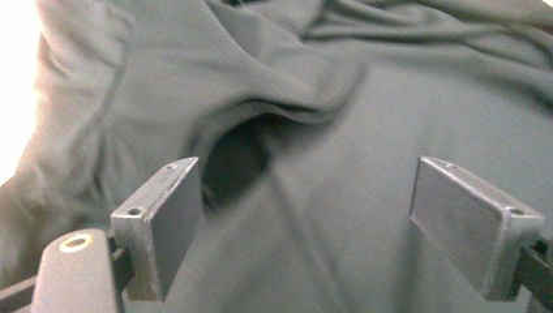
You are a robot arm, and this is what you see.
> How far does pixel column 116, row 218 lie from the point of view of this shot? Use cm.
About 6.5 cm.
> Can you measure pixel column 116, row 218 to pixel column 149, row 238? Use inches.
approx 0.3 in
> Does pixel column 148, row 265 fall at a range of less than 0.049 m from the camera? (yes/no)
no
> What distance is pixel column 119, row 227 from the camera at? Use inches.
2.6 in, roughly.
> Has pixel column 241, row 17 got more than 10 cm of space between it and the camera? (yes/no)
yes
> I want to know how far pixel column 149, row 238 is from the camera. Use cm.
Maybe 6.6 cm.
